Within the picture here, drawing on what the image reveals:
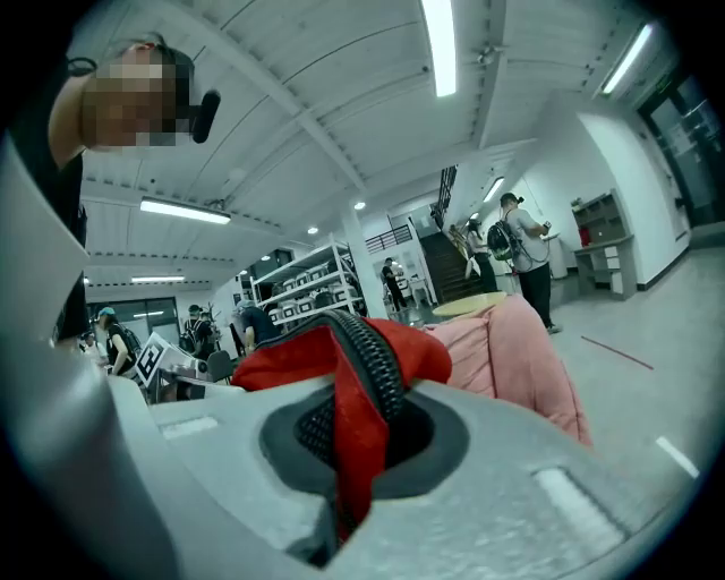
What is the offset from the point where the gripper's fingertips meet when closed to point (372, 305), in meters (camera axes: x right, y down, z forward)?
(0.125, 0.237, 2.675)

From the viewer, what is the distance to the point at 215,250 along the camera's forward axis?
125.26 inches

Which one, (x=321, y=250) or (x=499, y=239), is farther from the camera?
(x=321, y=250)

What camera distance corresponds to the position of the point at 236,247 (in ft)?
11.272

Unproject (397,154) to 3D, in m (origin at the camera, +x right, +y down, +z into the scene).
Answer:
(0.496, -2.052, 2.240)

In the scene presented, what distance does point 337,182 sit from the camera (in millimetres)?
2603

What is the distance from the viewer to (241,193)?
2.044m

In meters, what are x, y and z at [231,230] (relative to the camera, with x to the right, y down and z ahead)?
(-2.598, -1.114, 2.770)

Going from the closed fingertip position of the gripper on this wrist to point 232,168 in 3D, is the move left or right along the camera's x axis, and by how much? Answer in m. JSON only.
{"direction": "left", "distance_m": 1.633}

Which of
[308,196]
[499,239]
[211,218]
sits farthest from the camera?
[308,196]

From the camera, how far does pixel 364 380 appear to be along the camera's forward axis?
0.082 m

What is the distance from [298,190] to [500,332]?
3087mm

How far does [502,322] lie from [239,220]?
11.684 ft

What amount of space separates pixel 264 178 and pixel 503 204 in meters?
3.082

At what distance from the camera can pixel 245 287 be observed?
596.4 cm

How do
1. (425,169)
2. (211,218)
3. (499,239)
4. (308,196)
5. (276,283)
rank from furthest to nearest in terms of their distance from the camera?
(276,283) > (308,196) > (425,169) > (211,218) > (499,239)

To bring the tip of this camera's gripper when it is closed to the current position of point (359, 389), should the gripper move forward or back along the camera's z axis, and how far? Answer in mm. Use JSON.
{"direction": "back", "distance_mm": 26}

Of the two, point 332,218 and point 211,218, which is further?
point 332,218

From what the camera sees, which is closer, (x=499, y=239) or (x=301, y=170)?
(x=499, y=239)

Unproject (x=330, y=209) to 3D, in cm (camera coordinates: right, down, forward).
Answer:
(-64.5, -146.5, 300.3)

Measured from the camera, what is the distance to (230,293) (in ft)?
17.771

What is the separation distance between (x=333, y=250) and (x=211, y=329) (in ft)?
9.241

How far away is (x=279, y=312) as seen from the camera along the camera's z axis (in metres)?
3.059

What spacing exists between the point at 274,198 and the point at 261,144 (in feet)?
3.662

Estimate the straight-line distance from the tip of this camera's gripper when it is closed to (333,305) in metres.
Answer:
2.506

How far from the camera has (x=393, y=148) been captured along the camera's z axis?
6.922 ft

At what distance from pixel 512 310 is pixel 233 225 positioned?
3.672 meters
